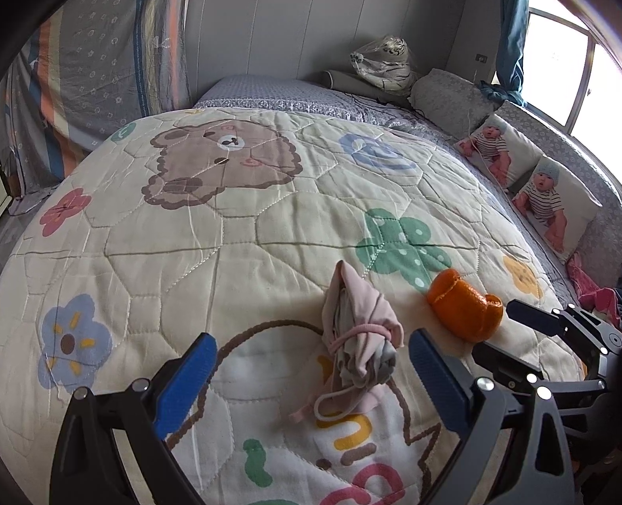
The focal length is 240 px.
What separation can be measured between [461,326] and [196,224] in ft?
0.702

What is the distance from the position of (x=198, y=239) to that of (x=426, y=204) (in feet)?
0.794

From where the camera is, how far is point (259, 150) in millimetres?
280

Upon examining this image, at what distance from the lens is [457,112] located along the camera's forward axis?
4.008 ft

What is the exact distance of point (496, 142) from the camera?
85.3 centimetres

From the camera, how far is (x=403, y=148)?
366 millimetres

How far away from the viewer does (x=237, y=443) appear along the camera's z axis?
0.086 m

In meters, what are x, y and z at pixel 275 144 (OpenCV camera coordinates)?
(-0.047, -0.144, 0.298)

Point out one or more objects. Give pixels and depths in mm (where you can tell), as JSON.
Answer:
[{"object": "wide bed", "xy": [248, 242], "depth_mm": 178}, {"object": "pink cord", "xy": [362, 329]}]

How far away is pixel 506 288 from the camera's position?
0.616ft

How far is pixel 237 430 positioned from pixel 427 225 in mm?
240

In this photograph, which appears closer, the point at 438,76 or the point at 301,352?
the point at 301,352

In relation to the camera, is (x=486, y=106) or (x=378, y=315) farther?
(x=486, y=106)

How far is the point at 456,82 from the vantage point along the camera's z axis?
1.246 metres

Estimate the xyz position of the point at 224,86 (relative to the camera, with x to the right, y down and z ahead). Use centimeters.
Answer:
(-50.6, -99.4, 113.0)

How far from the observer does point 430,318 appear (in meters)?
0.158

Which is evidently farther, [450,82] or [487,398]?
[450,82]

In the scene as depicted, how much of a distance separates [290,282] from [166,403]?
0.368 ft
